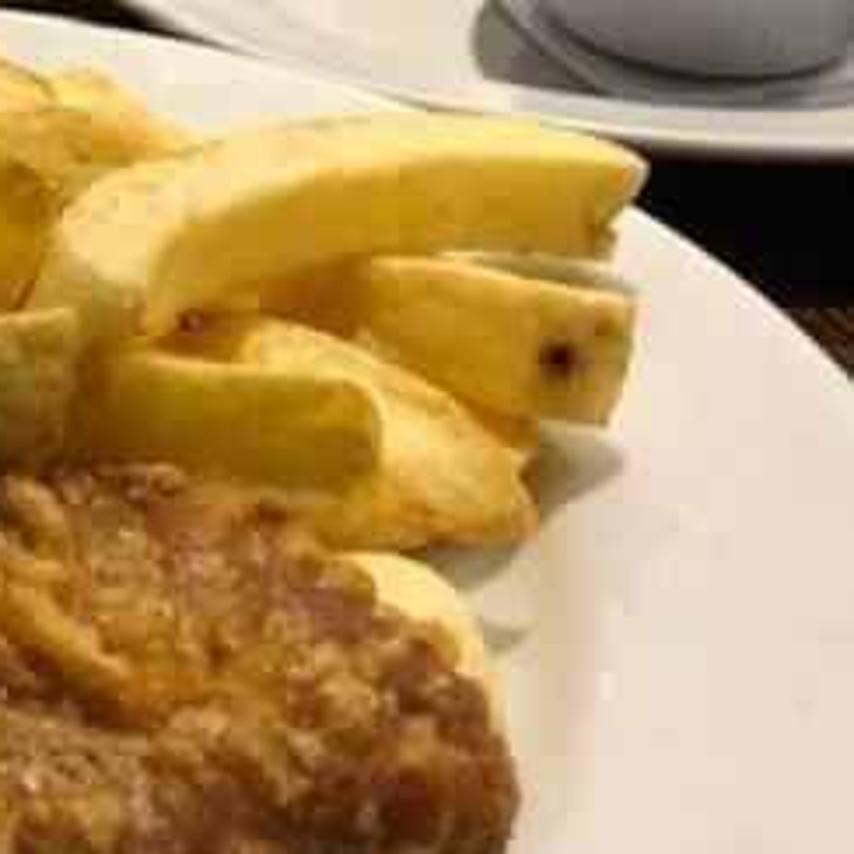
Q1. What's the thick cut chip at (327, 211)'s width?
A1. The thick cut chip at (327, 211) measures 2.1 cm across.

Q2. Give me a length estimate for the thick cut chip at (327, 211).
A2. The longest side of the thick cut chip at (327, 211) is approximately 9.4 cm.

